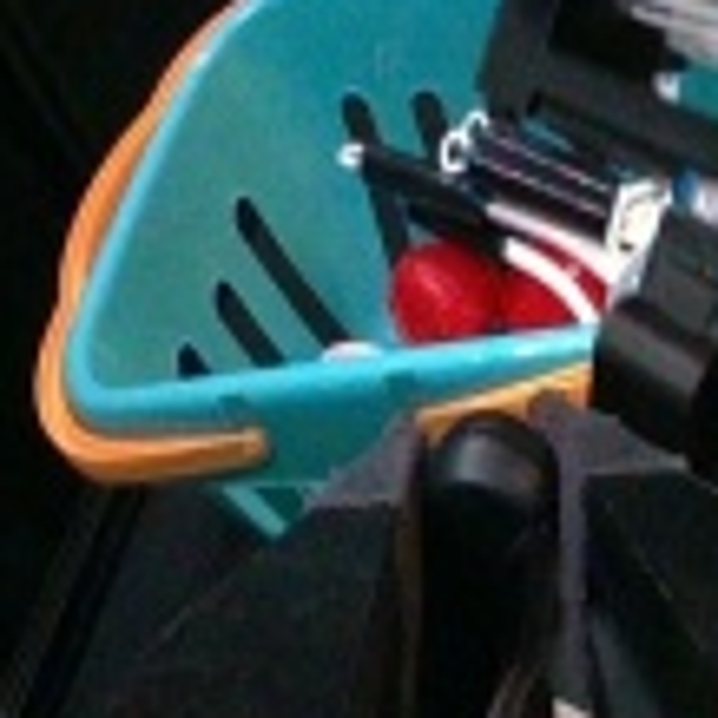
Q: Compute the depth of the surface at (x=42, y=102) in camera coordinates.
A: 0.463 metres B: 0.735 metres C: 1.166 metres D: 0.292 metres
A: A
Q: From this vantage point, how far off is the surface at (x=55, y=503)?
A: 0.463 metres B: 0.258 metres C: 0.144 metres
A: A
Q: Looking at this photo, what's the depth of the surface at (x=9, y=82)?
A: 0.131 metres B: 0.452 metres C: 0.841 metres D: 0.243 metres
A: B
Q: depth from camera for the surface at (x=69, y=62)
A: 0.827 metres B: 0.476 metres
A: B
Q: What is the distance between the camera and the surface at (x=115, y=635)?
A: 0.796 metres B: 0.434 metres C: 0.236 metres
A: B
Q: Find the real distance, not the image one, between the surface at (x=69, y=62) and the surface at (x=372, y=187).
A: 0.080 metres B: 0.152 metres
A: B
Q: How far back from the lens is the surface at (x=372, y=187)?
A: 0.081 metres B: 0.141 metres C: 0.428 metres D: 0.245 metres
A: C
